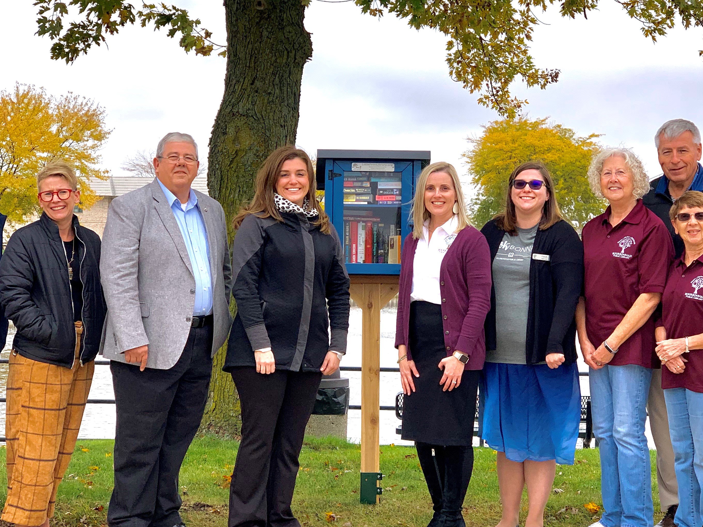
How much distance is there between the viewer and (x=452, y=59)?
12.7 m

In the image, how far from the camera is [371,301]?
604 cm

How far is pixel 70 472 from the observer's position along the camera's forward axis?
24.8 feet

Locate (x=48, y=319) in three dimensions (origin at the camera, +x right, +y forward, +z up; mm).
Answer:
(-1576, 4851, -295)

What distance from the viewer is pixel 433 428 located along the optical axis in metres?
5.07

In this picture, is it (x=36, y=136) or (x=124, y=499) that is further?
(x=36, y=136)

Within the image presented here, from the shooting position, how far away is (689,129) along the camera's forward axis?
5134 mm

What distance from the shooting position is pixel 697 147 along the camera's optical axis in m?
5.12

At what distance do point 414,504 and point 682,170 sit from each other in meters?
2.89

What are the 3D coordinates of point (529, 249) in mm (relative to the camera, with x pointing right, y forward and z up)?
(1005, 5080, 78)

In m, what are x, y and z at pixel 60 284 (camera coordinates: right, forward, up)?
(-1.55, 4.97, -0.11)

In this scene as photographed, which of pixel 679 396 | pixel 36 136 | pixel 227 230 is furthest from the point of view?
pixel 36 136

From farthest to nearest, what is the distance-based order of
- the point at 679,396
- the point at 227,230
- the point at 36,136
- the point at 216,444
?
the point at 36,136 > the point at 216,444 > the point at 227,230 > the point at 679,396

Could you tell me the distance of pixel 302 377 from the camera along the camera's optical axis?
17.2 ft

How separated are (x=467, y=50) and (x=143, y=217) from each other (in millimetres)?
7939

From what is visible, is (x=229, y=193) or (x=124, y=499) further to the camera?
(x=229, y=193)

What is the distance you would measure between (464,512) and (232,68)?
5.11 metres

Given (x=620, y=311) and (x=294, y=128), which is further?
(x=294, y=128)

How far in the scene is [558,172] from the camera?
4858 centimetres

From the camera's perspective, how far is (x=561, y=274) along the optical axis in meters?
4.97

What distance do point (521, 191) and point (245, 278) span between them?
1.62 m

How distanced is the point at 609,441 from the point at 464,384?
0.88 m

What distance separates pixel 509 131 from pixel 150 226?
155 feet
